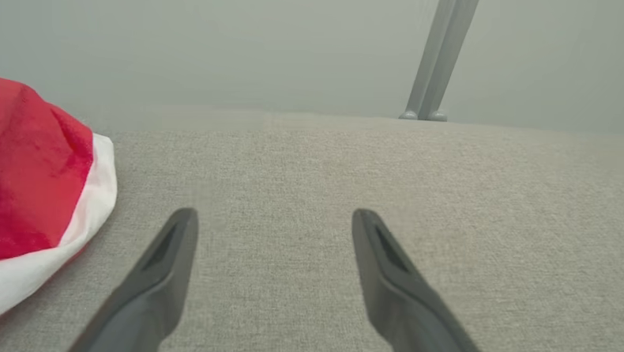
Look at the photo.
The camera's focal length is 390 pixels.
Given the spot at pixel [603, 111] and the spot at pixel [512, 195], the farther one from the lens is the spot at pixel [603, 111].
Of the spot at pixel [76, 58] and the spot at pixel [9, 295], the shallower in depth is the spot at pixel [9, 295].
In the comparison between the spot at pixel [465, 152] and the spot at pixel [212, 223], the closer to the camera is the spot at pixel [212, 223].
Taking depth into account, the spot at pixel [212, 223] and the spot at pixel [76, 58] are 22.1 in apart.
Looking through the camera, the spot at pixel [76, 289] is about 7.6 in away.
